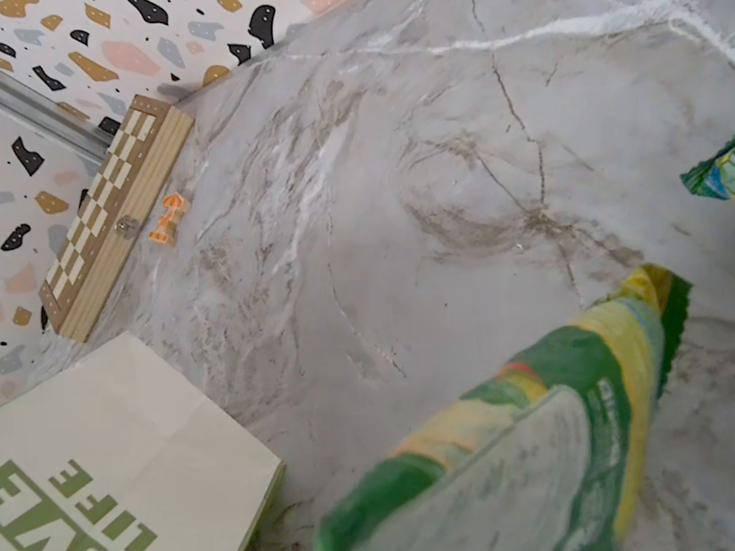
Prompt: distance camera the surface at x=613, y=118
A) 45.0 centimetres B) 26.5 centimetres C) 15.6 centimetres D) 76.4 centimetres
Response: B)

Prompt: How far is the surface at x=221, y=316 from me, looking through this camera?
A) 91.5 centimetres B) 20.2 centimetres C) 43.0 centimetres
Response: C)

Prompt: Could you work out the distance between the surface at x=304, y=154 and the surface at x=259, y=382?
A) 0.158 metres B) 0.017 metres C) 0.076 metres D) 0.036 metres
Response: A)

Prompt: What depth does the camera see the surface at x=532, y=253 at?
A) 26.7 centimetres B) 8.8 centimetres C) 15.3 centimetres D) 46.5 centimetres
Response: A)

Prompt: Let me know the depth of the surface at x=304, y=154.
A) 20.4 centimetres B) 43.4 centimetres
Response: B)

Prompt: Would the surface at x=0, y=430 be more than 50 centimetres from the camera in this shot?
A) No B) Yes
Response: A)

